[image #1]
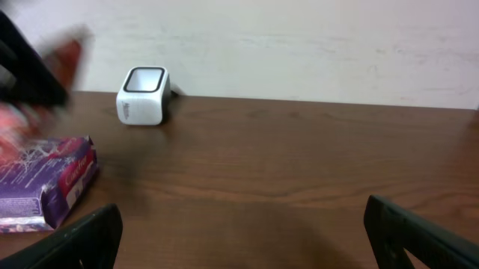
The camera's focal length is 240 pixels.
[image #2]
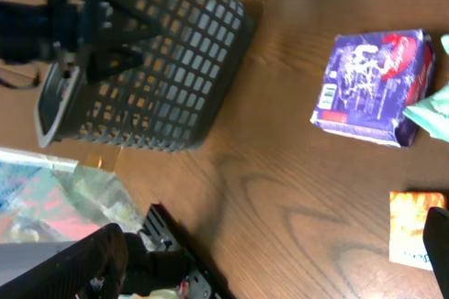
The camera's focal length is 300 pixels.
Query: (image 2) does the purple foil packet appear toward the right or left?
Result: right
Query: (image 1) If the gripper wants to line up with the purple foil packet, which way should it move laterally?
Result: left
